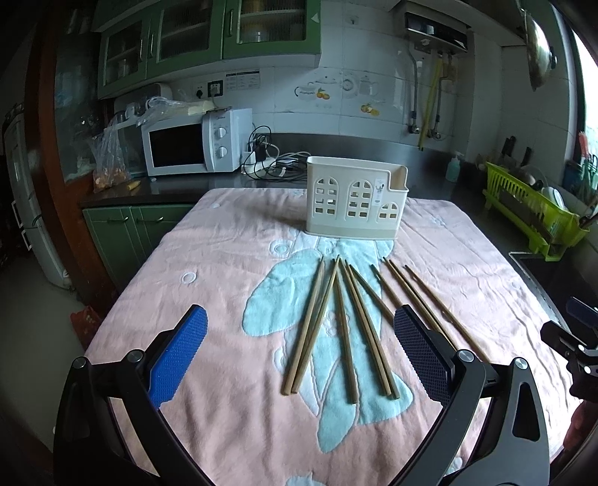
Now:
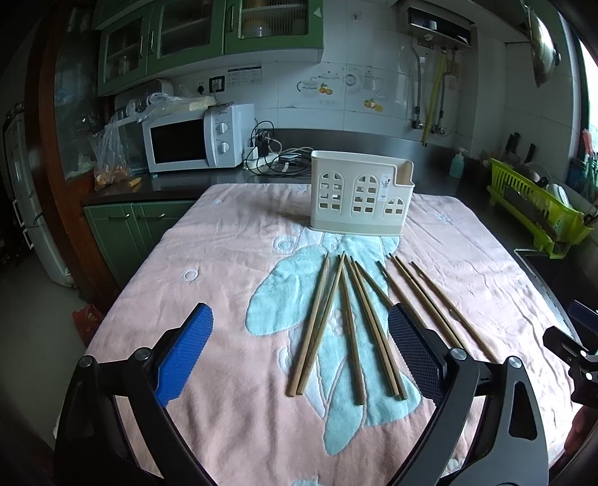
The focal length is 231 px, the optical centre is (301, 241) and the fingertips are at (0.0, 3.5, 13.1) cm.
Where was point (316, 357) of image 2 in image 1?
[310, 357]
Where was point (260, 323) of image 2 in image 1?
[256, 324]
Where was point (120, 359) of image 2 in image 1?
[114, 361]
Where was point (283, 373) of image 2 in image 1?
[278, 372]
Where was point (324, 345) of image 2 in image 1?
[318, 346]
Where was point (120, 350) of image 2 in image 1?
[119, 350]
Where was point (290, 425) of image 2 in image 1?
[285, 422]
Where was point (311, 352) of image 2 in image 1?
[306, 352]
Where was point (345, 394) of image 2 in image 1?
[339, 393]
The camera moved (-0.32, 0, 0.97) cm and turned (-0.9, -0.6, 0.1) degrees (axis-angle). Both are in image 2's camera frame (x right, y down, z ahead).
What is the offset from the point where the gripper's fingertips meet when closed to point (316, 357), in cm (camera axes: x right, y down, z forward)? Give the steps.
In image 1: (310, 357)
Lens distortion: small
Corrected for the turn = (310, 357) rotated by (0.9, 0.6, -0.1) degrees = (313, 353)
Shift in y = 353 - 357 = -4 px, too small to triangulate
Depth ~ 23.1 cm
Right of the camera ~ 1.6 cm
Down from the camera ~ 12.8 cm
From the fingertips = (right, down, depth) - fingertips = (1.6, 12.8, 23.1) - (0.0, 3.5, 13.1) = (1.6, 9.3, 10.0) cm
Would the fingertips close on that exact spot? no
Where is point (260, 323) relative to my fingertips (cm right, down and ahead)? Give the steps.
In image 1: (256, 324)
Lens distortion: small
Corrected for the turn = (256, 324) rotated by (0.9, 0.6, -0.1) degrees = (259, 320)
Shift in y = 320 - 323 = -3 px, too small to triangulate
Depth ~ 26.6 cm
Right of the camera ~ -5.0 cm
Down from the camera ~ 10.0 cm
From the fingertips = (right, down, depth) - fingertips = (-5.0, 10.0, 26.6) - (0.0, 3.5, 13.1) = (-5.0, 6.5, 13.5) cm
Would the fingertips close on that exact spot? no
